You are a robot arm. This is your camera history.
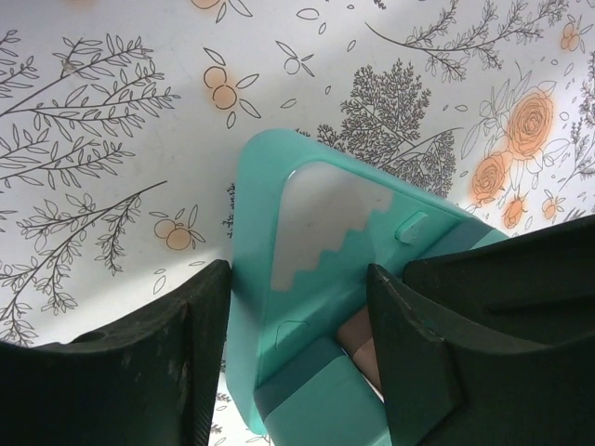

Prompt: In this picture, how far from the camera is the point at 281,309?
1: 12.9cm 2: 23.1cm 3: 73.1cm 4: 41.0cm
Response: 1: 12.9cm

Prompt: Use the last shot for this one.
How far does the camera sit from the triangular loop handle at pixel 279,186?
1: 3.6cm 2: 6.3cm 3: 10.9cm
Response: 3: 10.9cm

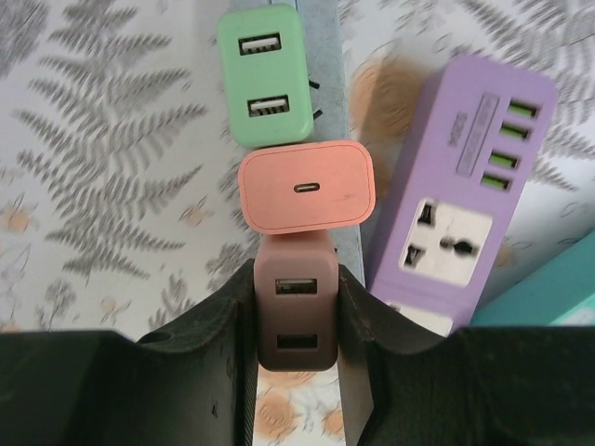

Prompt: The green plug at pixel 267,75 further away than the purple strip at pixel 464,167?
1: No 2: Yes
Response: 1: No

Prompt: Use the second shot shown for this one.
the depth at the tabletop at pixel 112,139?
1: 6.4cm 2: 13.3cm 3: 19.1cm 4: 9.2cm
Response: 3: 19.1cm

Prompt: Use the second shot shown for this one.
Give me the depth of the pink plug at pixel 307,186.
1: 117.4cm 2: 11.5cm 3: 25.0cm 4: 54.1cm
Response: 2: 11.5cm

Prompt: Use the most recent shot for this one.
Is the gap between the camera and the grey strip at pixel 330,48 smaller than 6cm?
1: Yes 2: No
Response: 2: No

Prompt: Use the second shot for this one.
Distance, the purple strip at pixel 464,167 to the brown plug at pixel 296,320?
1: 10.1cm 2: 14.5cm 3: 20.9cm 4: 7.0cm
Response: 1: 10.1cm

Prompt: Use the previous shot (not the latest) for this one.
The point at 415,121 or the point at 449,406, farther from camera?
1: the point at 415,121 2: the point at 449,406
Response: 1: the point at 415,121

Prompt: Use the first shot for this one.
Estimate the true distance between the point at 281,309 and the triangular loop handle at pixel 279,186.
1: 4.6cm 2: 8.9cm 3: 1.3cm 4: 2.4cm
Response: 1: 4.6cm

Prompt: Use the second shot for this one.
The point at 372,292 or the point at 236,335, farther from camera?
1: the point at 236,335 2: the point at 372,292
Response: 2: the point at 372,292

